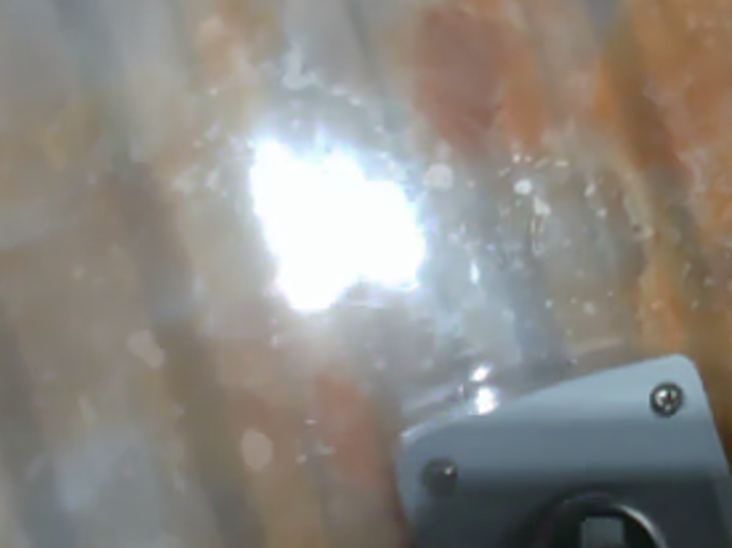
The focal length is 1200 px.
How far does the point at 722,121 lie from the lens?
331 mm

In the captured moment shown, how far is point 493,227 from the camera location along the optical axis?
13.08 inches

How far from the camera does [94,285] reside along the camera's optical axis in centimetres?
33.5

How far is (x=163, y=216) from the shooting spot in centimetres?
33.5

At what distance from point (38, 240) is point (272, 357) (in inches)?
2.68

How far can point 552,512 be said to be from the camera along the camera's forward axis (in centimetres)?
25.4

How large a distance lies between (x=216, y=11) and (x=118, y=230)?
0.065 meters

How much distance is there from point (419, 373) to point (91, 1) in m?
0.133

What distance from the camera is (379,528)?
0.330 meters

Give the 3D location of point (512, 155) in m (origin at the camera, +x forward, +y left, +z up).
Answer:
(0.333, -0.040, 0.033)

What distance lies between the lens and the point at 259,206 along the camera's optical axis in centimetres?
33.5

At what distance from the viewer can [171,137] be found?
33.6 centimetres

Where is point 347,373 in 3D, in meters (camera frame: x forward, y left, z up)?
(0.332, 0.005, -0.027)

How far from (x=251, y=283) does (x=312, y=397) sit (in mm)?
35

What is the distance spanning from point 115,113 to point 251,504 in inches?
4.35

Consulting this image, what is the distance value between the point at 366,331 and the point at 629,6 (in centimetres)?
11.8

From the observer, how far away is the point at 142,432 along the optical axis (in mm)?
333

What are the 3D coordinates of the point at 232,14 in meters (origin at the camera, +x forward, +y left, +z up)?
(0.337, 0.036, 0.071)
